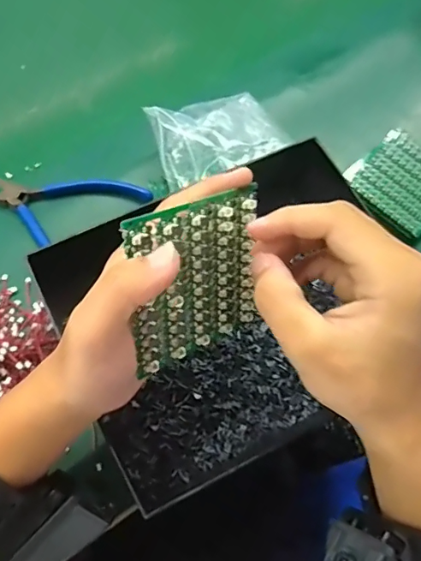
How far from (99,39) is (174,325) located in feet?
2.484

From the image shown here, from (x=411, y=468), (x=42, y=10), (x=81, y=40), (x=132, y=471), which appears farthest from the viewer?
(x=81, y=40)

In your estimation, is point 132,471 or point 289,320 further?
point 132,471

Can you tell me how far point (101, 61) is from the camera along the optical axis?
859 mm

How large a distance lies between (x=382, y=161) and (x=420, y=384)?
297mm

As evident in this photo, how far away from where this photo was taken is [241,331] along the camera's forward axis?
35.7 cm

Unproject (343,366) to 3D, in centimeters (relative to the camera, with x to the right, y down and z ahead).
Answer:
(5.8, 3.8, 21.9)

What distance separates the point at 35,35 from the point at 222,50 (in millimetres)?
361

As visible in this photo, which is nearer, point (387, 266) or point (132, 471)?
point (387, 266)

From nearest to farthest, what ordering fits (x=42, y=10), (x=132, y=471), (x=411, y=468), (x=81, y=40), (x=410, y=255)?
(x=410, y=255) → (x=411, y=468) → (x=132, y=471) → (x=42, y=10) → (x=81, y=40)

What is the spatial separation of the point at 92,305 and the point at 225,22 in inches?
34.47

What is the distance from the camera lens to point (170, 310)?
0.240m

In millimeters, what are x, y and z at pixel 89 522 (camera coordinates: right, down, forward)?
(-67, 134, 255)

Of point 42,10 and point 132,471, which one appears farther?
point 42,10

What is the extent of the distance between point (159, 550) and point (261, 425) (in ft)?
0.702

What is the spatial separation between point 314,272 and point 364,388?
0.076m

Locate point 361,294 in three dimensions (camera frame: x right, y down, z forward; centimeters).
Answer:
(6.6, 0.7, 22.3)

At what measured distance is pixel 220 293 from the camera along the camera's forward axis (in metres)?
0.265

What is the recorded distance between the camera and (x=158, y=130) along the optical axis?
1.415 feet

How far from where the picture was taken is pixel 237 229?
259 millimetres

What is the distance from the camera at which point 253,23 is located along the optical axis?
3.075 feet

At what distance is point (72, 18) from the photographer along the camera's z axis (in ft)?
2.572

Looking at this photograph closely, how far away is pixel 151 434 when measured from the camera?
1.082 ft
